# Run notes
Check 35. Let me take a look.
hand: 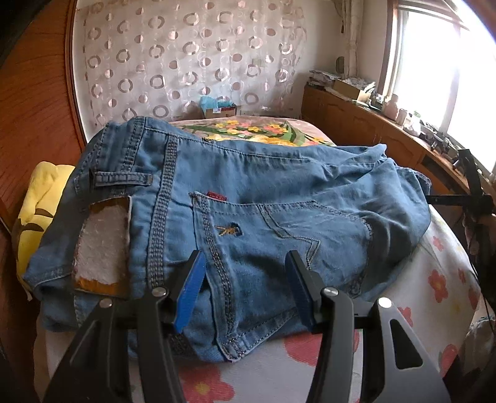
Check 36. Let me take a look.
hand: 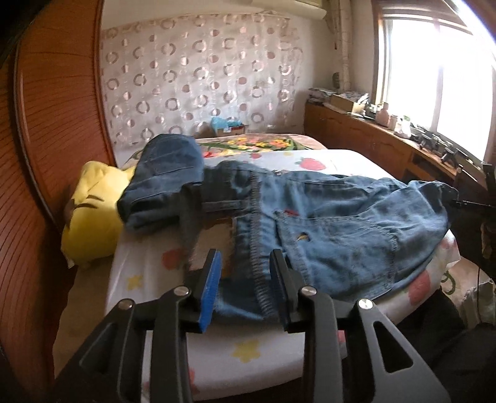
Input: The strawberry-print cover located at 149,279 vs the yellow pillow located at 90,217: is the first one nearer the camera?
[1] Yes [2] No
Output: 1
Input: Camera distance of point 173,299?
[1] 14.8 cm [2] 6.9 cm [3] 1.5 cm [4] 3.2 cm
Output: 2
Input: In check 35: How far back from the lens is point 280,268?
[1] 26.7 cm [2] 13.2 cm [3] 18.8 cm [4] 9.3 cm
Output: 2
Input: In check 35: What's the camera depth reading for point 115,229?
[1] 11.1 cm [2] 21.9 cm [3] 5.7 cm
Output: 1
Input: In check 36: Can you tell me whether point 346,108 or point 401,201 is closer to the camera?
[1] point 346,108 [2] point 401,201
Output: 2
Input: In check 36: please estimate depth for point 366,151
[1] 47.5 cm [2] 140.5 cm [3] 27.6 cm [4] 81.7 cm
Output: 2
